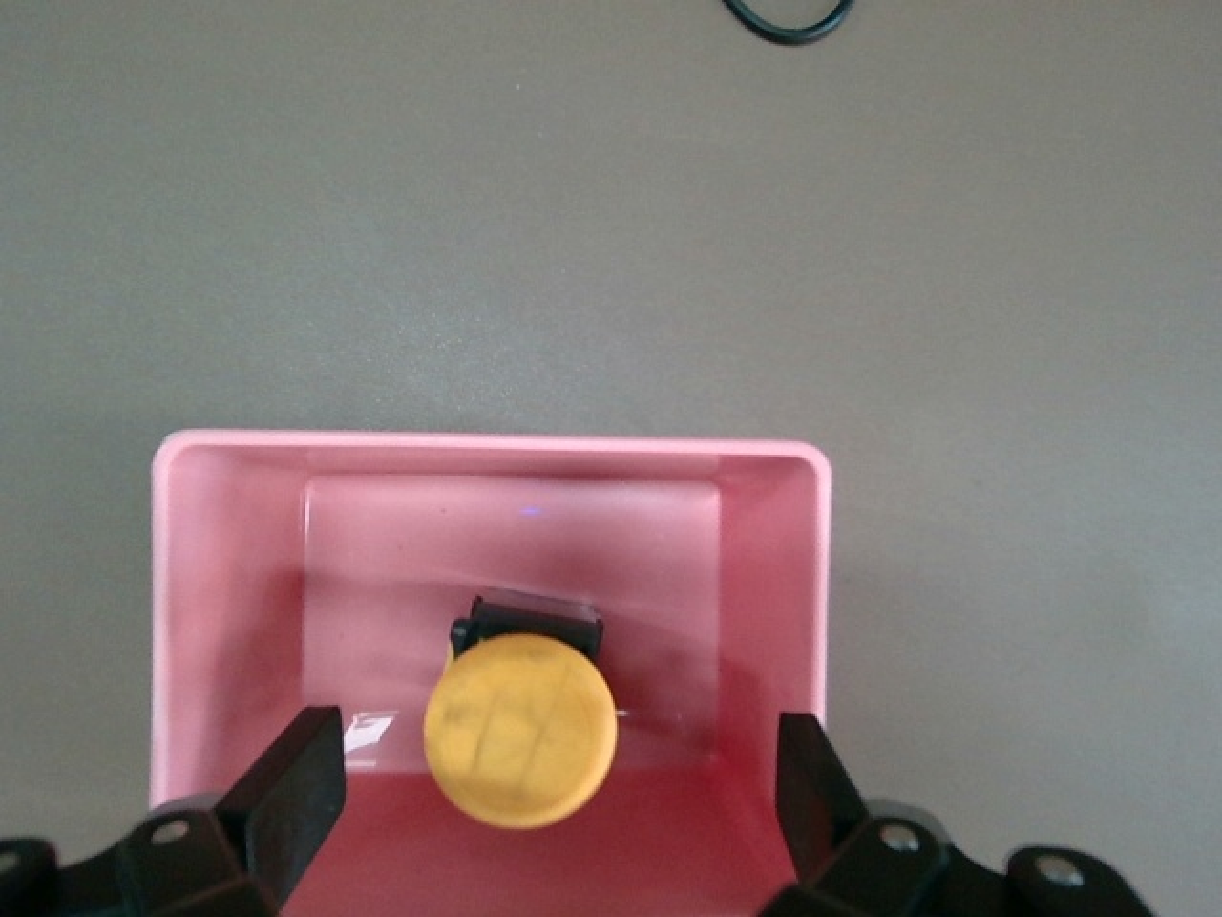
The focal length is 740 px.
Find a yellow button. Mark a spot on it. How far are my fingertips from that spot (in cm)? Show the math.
Where the fingertips would meet: at (567, 730), depth: about 16.4 cm
Yellow button: at (520, 717), depth: about 14.9 cm
Ahead = object depth - fingertip depth = 14.9 - 16.4 = -1.5 cm
Right of the fingertips: about -0.8 cm
Down from the fingertips: about -0.8 cm
Total distance = sqrt(ahead^2 + right^2 + down^2) = sqrt((-1.5)^2 + (-0.8)^2 + (-0.8)^2) = 1.9 cm
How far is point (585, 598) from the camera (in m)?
0.232
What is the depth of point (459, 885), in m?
0.178
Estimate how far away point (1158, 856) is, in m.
0.250
